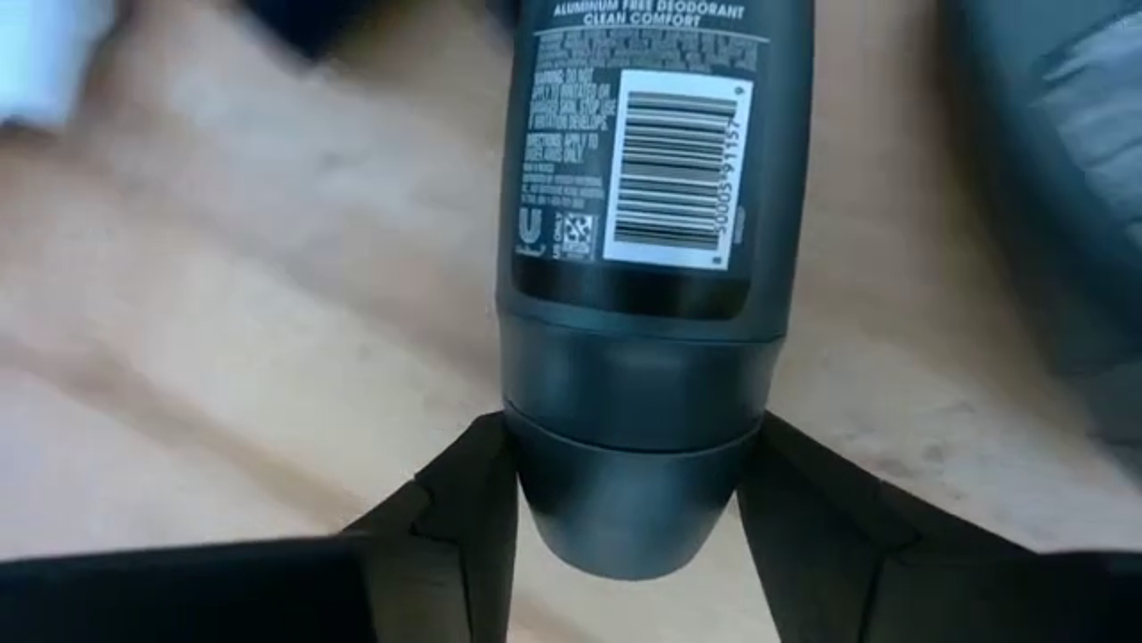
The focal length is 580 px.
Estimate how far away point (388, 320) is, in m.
0.12
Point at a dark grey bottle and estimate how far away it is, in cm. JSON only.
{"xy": [636, 268], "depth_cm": 7.3}
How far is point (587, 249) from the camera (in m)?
0.07
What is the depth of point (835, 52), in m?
0.11
